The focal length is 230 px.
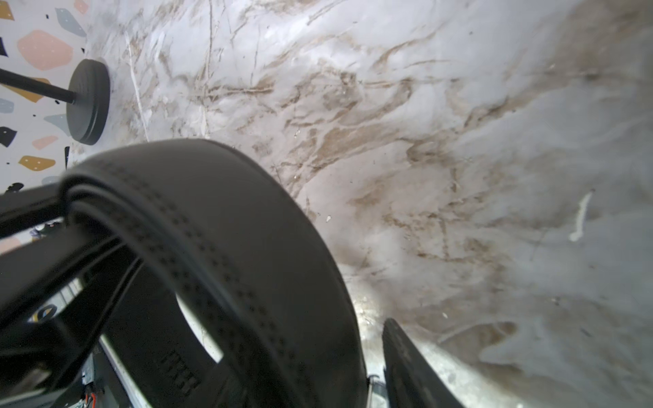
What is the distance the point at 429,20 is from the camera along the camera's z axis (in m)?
0.118

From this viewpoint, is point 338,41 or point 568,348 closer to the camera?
point 568,348

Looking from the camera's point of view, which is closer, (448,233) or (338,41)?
(448,233)

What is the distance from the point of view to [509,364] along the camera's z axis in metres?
0.098

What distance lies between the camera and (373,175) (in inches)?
5.13

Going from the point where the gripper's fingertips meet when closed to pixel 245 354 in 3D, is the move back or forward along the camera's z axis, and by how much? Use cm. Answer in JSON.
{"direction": "back", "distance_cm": 4.4}

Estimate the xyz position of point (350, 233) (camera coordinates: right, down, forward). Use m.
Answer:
(0.017, 0.017, 0.136)

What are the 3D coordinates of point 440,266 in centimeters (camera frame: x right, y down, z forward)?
(5.9, 2.9, 11.2)

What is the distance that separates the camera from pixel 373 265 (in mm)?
128

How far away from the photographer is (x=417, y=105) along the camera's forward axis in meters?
0.120

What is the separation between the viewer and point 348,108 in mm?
140

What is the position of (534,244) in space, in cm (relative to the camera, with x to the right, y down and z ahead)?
(8.9, 1.6, 9.5)

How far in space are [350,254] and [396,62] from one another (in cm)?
10.4

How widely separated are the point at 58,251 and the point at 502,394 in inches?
6.55

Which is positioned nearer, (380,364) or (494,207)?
(494,207)

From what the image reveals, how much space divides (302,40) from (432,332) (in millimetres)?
185

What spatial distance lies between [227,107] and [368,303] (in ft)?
0.599

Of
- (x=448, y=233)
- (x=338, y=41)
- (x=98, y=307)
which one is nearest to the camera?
(x=98, y=307)

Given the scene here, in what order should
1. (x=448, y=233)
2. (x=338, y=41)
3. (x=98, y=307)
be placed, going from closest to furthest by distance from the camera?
(x=98, y=307) < (x=448, y=233) < (x=338, y=41)

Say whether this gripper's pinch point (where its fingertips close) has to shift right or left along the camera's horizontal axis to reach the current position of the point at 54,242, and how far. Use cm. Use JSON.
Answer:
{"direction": "left", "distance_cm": 7.2}

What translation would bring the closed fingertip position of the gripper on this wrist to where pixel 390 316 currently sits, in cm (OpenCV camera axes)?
(3.6, 0.6, 2.8)

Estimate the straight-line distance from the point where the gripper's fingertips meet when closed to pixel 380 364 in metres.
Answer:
0.053

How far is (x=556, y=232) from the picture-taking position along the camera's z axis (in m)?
0.092

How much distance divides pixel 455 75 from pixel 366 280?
0.355 feet

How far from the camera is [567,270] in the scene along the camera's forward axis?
90 millimetres

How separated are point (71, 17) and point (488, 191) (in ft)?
2.098

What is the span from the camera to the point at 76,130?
0.334m
